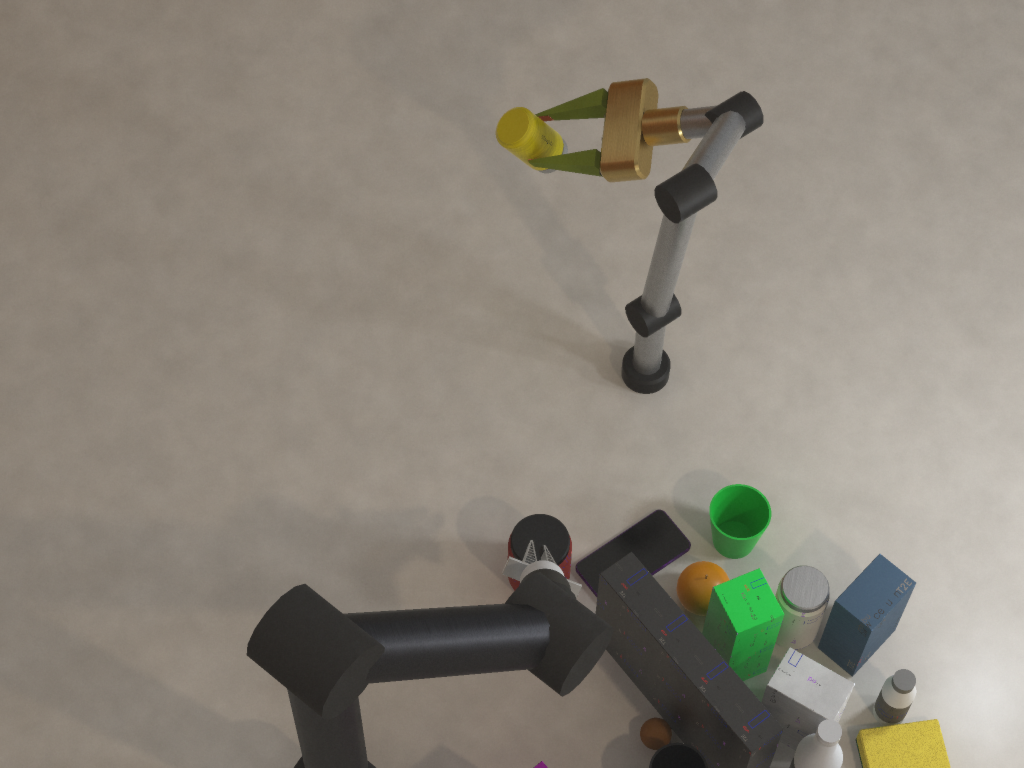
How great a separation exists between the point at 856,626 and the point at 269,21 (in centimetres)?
142.5

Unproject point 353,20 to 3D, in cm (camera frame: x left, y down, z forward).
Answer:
(26.2, -60.1, 333.5)

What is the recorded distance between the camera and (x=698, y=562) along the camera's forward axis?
2.797 metres

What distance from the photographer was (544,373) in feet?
9.869

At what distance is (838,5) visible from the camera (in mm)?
3356

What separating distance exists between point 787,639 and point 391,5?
4.196 ft

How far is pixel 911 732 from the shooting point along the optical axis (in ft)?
8.855

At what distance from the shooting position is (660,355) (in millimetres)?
2937

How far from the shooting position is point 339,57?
3297mm

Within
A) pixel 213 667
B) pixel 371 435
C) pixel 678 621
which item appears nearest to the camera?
pixel 678 621

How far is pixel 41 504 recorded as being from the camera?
289.7cm

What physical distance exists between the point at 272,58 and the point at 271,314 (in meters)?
0.490

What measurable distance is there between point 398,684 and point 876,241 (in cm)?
102.4

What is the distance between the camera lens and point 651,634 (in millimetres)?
2582

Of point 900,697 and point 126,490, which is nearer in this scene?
point 900,697

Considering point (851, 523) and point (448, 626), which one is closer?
point (448, 626)

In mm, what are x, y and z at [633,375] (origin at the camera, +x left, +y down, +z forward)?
(-179, -13, 2967)
